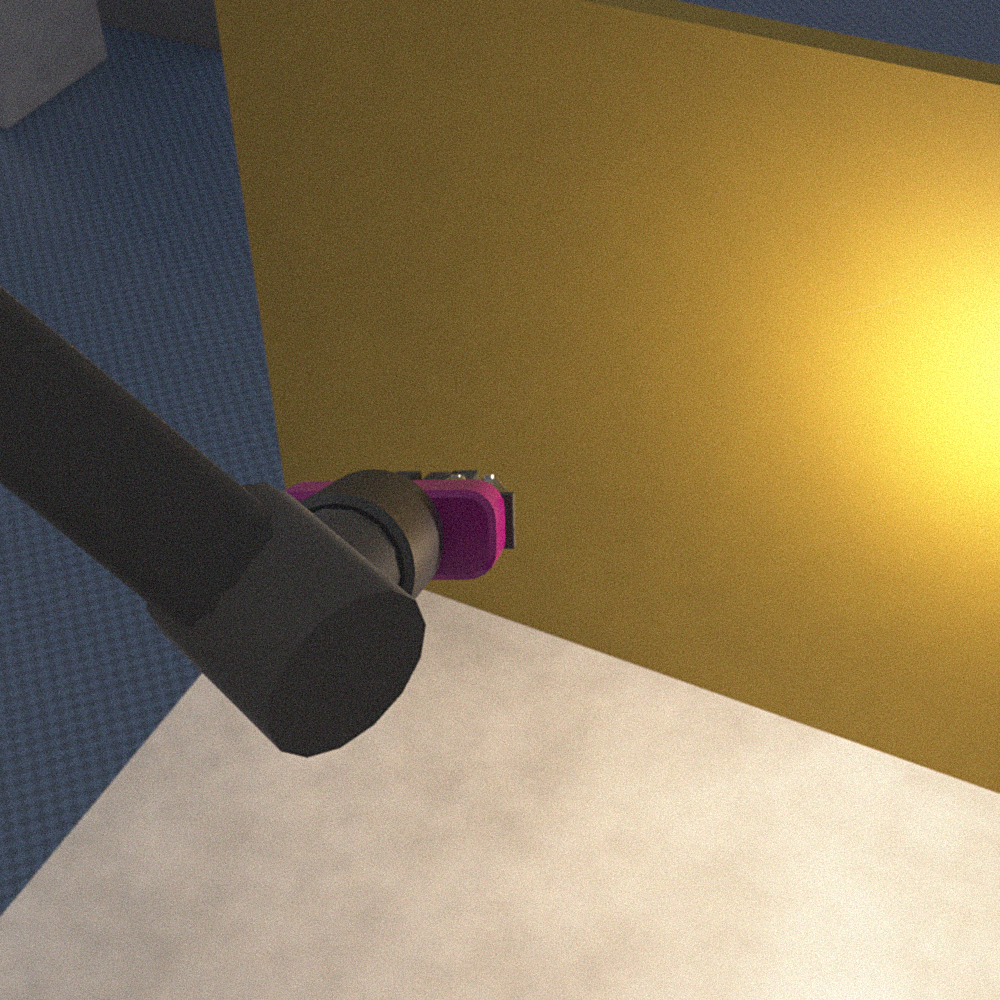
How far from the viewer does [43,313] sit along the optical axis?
8.955 feet

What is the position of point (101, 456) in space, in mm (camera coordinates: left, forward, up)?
(113, 446, 12)

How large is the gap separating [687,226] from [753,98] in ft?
0.30

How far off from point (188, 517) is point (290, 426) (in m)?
0.70

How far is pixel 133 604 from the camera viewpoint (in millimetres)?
2217

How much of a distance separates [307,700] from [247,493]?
0.07 m

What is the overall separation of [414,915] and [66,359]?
0.61 meters

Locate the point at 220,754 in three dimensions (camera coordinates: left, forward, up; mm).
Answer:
(191, 1079, -174)

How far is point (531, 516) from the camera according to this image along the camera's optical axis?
42.66 inches

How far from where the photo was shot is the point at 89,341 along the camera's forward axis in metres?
2.67

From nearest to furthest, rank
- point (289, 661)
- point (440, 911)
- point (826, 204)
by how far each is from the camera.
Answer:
point (289, 661) → point (826, 204) → point (440, 911)

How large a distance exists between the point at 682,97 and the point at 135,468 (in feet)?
1.55

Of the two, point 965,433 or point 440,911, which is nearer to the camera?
point 965,433

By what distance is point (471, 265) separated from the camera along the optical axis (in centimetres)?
96.5

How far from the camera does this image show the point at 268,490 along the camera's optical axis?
481 millimetres

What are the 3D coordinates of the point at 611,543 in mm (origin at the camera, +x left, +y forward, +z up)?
(-75, 1064, -29)

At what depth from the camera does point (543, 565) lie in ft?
3.64

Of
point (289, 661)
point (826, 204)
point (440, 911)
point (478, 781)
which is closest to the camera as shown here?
point (289, 661)

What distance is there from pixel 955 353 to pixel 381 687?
19.17 inches

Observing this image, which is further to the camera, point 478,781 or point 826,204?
point 478,781

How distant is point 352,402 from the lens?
43.06 inches

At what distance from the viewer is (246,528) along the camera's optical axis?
45.6 centimetres
